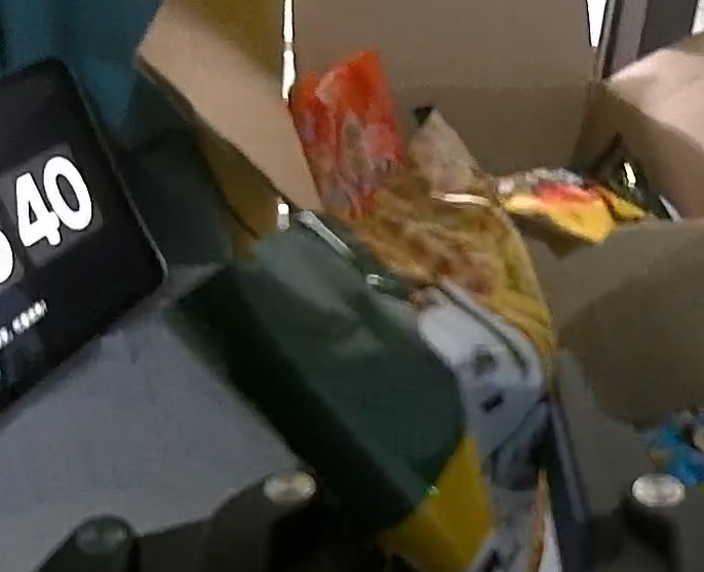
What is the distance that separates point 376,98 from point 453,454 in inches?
16.10

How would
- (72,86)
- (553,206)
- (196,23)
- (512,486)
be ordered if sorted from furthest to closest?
(72,86) > (196,23) > (553,206) > (512,486)

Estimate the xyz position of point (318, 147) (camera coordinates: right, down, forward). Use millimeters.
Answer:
(-24, -92, 416)

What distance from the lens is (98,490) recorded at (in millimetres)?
306

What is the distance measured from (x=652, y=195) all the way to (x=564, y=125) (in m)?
0.141

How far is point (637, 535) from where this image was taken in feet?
0.243

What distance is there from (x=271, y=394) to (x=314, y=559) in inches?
1.03

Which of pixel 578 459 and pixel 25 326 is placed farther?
pixel 25 326

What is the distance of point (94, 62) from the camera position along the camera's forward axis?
0.375 metres

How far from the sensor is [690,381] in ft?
1.050

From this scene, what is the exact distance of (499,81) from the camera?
49.0 centimetres

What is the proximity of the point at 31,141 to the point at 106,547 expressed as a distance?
355mm

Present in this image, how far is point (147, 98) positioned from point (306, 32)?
133 mm

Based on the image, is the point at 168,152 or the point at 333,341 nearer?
the point at 333,341

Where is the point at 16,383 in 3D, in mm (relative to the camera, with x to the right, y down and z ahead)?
(-205, 63, 341)

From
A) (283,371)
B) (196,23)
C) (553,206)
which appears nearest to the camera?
(283,371)

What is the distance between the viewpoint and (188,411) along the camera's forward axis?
35.8 centimetres

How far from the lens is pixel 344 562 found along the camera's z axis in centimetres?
7.9

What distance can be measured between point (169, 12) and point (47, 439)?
24.6cm

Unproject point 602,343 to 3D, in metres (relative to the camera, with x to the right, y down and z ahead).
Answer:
(0.125, 0.031, 0.300)

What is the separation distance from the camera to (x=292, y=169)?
0.983 ft

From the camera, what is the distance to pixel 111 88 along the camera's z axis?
15.32 inches
